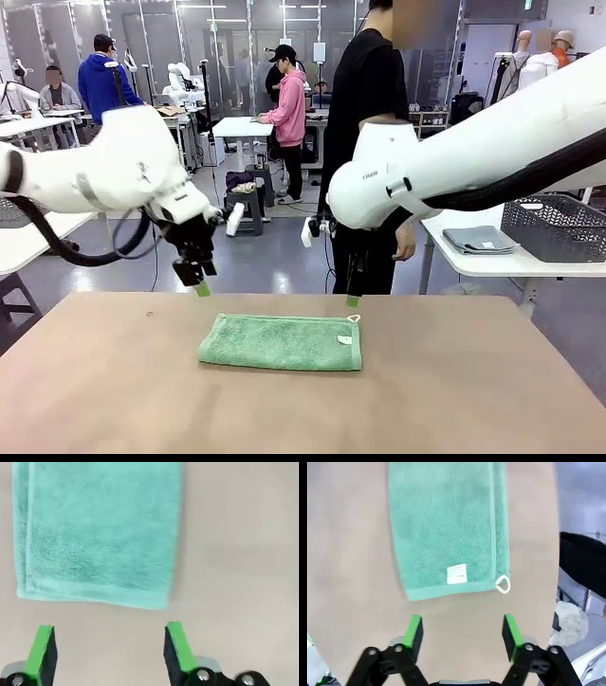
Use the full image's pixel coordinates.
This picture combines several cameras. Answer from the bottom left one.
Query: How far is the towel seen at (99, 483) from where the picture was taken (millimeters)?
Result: 285 millimeters.
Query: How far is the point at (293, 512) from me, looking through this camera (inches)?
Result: 11.9 inches.
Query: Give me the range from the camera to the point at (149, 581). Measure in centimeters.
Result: 31.3 centimeters.
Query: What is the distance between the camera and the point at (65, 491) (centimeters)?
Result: 28.5 centimeters.
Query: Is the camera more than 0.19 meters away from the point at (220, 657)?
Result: Yes.
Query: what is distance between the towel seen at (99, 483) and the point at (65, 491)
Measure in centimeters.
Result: 3.8 centimeters.
